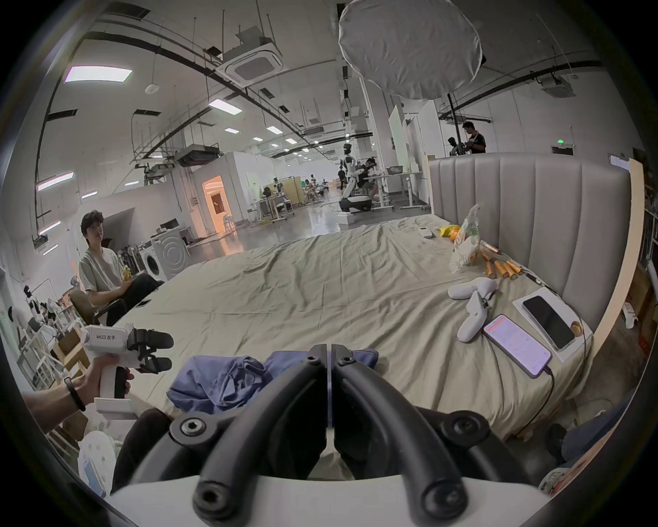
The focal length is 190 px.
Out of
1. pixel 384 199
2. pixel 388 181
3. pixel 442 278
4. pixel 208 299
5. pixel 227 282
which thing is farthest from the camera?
pixel 388 181

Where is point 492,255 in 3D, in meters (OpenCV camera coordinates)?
(0.581, -0.031, 0.533)

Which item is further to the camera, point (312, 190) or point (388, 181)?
point (312, 190)

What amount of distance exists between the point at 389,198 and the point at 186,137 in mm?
8001

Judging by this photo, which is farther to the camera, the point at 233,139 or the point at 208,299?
the point at 233,139

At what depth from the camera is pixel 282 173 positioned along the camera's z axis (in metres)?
6.975

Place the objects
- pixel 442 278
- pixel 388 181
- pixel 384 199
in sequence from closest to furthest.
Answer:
pixel 442 278, pixel 384 199, pixel 388 181

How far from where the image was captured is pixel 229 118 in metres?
5.546

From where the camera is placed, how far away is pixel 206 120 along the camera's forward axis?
206.43 inches

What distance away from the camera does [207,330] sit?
523 mm

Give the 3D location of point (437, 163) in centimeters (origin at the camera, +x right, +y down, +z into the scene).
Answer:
(61.6, -56.8, 90.4)

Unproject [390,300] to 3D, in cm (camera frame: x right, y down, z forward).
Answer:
(16.6, 9.9, 49.9)

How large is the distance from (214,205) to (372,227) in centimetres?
788.4

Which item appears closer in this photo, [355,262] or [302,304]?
[302,304]

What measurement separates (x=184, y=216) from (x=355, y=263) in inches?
331.61

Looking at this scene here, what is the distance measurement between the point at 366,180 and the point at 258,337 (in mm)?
4571

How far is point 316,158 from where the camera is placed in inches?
264.78

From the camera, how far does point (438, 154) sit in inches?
90.73

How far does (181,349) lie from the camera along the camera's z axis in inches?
17.45

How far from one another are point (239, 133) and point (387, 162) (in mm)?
5828

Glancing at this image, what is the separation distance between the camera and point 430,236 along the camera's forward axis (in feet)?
2.628

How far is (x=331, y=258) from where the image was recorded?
85.0 cm

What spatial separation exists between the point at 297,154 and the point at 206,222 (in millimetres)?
4633
